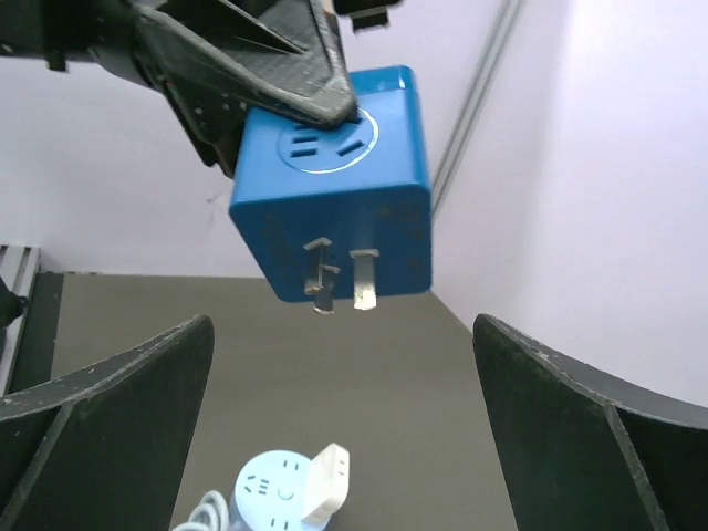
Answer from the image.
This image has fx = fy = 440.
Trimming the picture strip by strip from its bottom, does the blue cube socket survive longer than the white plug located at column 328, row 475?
yes

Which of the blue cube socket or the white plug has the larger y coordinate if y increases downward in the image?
the white plug

